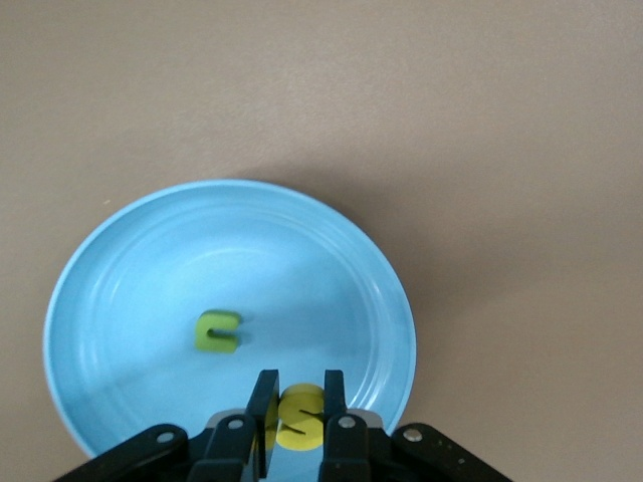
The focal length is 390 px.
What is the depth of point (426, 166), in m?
0.216
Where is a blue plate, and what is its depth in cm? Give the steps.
Pixel: (257, 250)
Edges: (45, 327), (405, 296)
Apparent size = √((405 - 45)² + (327 - 296)²) = 361 px
Physical size ≈ 18.6 cm
Depth = focal length × physical size / apparent size = 390 × 18.6 / 361 = 20.1 cm
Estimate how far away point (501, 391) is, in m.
0.250
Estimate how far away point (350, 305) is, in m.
0.221
